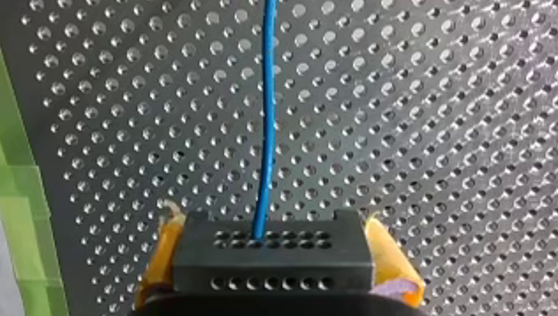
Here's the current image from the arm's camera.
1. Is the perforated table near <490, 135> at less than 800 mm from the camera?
Yes
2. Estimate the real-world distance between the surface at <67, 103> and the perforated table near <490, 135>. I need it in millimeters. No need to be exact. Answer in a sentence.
The real-world distance between the surface at <67, 103> and the perforated table near <490, 135> is approximately 315 mm.
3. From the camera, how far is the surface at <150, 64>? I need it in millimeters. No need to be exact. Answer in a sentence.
The surface at <150, 64> is at a depth of 382 mm.
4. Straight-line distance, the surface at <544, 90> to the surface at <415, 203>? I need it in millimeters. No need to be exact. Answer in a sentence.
The straight-line distance between the surface at <544, 90> and the surface at <415, 203> is 123 mm.
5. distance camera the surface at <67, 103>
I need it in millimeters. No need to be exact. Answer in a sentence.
The camera is separated from the surface at <67, 103> by 394 mm.
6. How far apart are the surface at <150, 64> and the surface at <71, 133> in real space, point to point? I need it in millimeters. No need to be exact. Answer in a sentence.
The real-world distance between the surface at <150, 64> and the surface at <71, 133> is approximately 85 mm.
